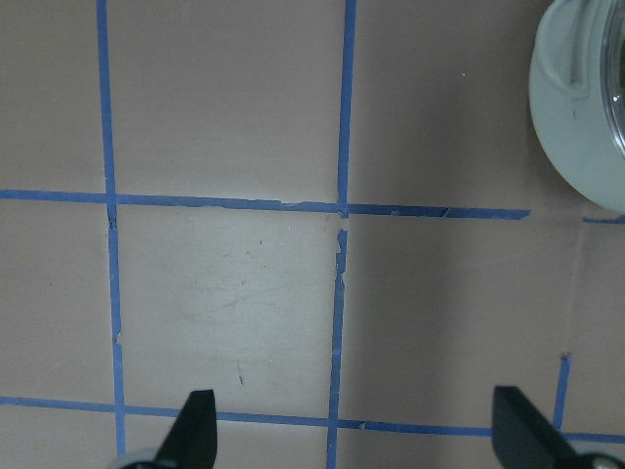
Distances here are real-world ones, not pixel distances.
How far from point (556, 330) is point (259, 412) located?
32.6 centimetres

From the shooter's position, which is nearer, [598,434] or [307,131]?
[307,131]

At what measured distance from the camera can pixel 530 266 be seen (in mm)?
450

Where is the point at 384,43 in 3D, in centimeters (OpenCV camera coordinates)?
(6.2, -17.6, 41.7)

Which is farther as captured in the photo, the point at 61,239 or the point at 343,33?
the point at 61,239

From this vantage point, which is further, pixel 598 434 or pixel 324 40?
pixel 598 434

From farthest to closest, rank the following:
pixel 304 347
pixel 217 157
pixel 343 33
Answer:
pixel 304 347
pixel 217 157
pixel 343 33

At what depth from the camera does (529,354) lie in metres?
0.469

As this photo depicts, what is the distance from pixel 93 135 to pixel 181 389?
0.932 ft

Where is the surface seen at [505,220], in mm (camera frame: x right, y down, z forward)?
(185, -13, 443)

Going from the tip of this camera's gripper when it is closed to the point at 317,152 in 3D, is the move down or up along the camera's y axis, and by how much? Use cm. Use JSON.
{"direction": "up", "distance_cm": 13.7}

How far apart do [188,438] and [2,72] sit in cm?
47.5

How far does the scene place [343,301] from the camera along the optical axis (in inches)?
18.44

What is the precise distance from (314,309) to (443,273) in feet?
0.449

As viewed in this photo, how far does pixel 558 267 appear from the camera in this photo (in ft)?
1.473

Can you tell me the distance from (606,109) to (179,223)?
379 millimetres

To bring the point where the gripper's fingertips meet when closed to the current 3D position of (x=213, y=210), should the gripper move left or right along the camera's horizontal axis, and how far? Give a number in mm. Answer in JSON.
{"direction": "left", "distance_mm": 117}

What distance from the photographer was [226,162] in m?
0.447

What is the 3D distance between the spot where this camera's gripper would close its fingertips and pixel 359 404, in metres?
0.355

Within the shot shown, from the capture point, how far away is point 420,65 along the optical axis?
0.419 metres

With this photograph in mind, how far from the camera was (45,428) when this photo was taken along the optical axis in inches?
20.43

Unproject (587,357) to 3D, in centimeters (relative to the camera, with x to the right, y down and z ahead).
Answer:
(28.0, 12.8, 46.6)

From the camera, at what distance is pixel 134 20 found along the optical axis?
0.425m

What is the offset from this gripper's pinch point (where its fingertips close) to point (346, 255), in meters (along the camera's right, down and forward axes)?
(0.018, -0.036, 0.298)

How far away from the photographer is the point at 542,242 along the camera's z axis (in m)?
0.445

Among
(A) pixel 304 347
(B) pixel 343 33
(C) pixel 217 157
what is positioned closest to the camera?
(B) pixel 343 33

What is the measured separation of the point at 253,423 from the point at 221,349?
0.094 metres
